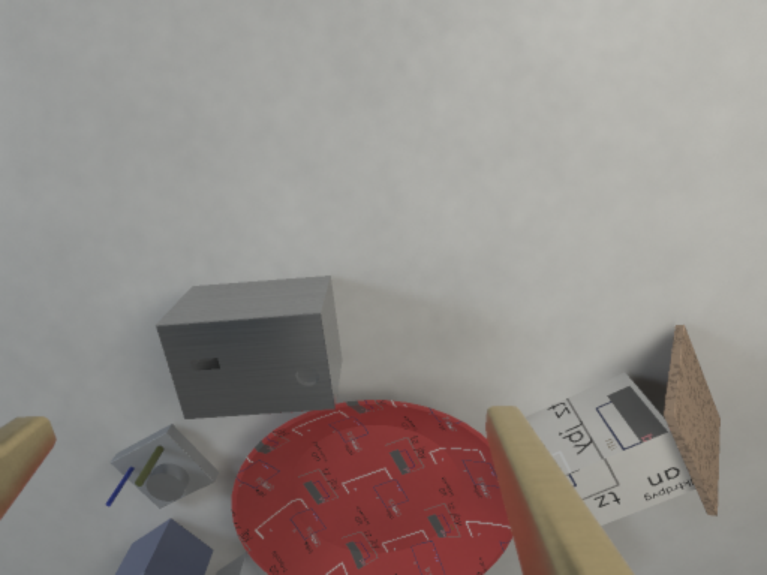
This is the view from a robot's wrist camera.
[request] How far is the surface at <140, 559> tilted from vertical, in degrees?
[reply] 0 deg
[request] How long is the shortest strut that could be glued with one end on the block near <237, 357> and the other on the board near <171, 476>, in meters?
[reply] 0.066 metres
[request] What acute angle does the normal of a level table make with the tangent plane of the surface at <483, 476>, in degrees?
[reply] 59 deg
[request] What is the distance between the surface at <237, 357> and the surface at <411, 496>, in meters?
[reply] 0.217 metres
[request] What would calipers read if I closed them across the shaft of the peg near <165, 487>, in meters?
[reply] 0.030 metres
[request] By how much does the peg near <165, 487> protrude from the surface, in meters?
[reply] 0.011 metres
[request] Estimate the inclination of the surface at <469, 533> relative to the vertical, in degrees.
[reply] 60 deg
